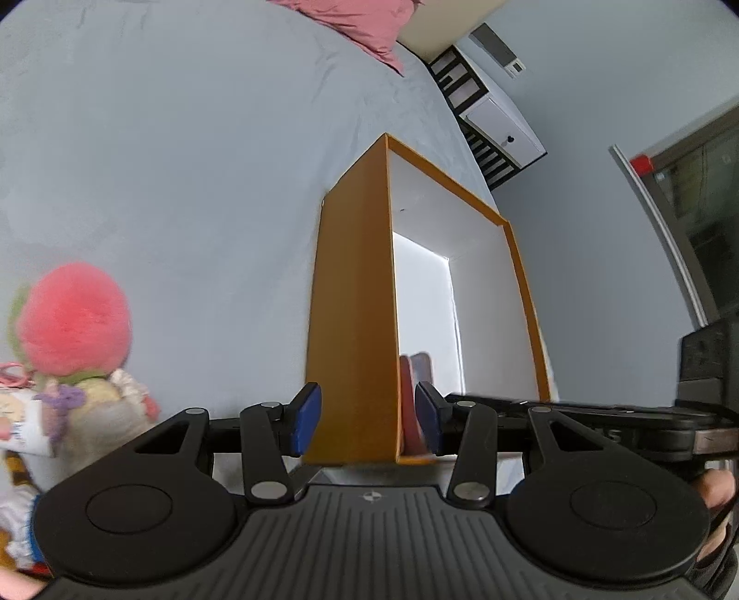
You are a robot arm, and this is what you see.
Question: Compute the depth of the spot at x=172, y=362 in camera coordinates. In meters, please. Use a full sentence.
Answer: The distance from the camera to the spot at x=172, y=362 is 0.216m.

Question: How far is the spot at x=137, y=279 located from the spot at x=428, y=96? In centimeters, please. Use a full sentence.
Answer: The 3D distance between the spot at x=137, y=279 and the spot at x=428, y=96 comes to 90.9cm.

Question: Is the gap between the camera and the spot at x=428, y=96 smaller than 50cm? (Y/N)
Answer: N

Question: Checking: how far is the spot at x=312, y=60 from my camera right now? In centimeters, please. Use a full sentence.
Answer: Measured from the camera, the spot at x=312, y=60 is 52.4cm away.

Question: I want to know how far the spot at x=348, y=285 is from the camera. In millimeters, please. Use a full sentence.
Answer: Measured from the camera, the spot at x=348, y=285 is 255mm away.

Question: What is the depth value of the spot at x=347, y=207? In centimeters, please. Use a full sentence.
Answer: The camera is separated from the spot at x=347, y=207 by 30.9cm.

